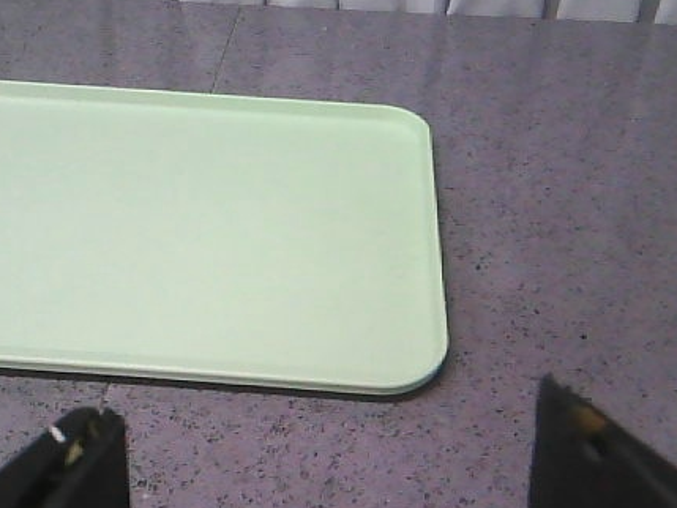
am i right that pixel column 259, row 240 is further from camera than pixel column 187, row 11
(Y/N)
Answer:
N.
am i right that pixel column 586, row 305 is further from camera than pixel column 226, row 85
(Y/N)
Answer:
N.
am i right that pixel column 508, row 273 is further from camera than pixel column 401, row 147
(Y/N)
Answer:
N.
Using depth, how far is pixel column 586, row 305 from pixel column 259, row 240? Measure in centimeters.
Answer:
18.5 cm.
